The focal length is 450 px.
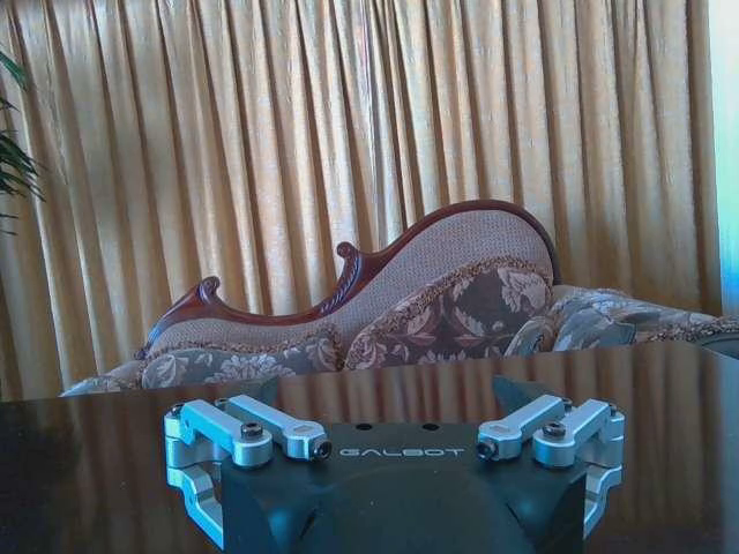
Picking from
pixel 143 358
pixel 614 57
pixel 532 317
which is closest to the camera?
pixel 532 317

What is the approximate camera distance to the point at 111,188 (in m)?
2.325

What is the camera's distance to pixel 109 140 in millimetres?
2300

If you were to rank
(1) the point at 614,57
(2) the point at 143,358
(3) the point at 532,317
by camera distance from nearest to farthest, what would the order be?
(3) the point at 532,317 → (2) the point at 143,358 → (1) the point at 614,57

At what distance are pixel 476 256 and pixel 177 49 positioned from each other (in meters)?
1.824

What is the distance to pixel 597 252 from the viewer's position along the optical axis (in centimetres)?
229.2

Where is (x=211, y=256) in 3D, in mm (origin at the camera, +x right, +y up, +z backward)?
(-794, 120, -2341)

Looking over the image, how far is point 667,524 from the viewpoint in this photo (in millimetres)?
254

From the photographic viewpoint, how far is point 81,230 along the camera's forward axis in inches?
92.08

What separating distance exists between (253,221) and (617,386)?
6.822 feet

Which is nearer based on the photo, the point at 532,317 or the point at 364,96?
the point at 532,317

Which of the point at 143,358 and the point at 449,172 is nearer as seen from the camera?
the point at 143,358

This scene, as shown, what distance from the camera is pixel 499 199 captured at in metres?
2.283

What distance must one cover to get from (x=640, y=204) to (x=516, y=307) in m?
1.301

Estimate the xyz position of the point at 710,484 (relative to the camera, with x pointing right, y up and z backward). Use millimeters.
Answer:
(223, -132, -289)

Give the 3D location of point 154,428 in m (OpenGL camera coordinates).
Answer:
(-0.221, -0.156, -0.469)

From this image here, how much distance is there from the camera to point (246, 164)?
2.288 m

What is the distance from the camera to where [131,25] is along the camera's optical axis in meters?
2.241

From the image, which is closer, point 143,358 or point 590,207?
point 143,358

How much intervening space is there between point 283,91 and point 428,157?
0.802 meters

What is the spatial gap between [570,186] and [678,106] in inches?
24.68

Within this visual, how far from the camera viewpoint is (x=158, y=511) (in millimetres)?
321

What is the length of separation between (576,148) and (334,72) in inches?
49.86
